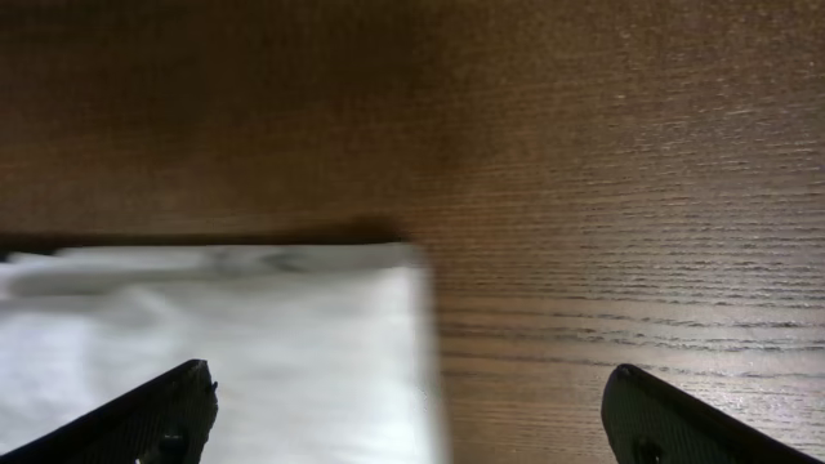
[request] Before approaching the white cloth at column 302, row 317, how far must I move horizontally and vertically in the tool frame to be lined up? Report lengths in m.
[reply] left by 0.048 m, then down by 0.042 m
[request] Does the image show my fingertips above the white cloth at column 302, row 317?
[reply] no
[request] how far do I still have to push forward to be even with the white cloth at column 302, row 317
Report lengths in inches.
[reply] 3.2 in
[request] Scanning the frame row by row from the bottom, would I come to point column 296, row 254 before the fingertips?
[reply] no
